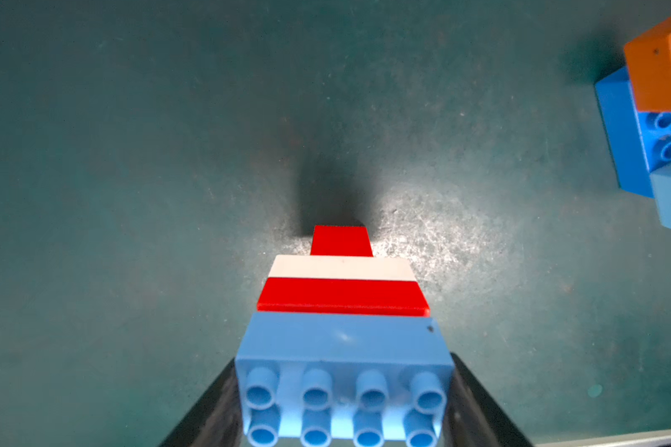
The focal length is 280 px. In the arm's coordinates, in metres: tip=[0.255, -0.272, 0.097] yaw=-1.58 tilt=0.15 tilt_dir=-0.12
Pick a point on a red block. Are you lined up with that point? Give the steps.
Red block: at (341, 296)
Going straight down, the gripper lands at: (340, 378)
Offset right in the image ≈ 0.001 m
Offset up in the image ≈ 0.026 m
Image right, in the arm's axes = (cos(yaw), sin(yaw)) = (cos(-1.58), sin(-1.58)) = (-0.009, -1.000)
Image up, in the arm's axes = (-sin(yaw), cos(yaw)) = (1.000, -0.009)
Move = offset right × image right + offset up × image up = 0.001 × (-0.009, -1.000) + 0.026 × (1.000, -0.009) = (0.026, -0.001) m
New position = tip + move = (0.255, -0.272) + (0.026, -0.001) = (0.281, -0.273) m
Distance to move = √(0.026² + (-0.001)²) = 0.026 m
Lined up (within 0.02 m)? 0.026 ≥ 0.02, so no
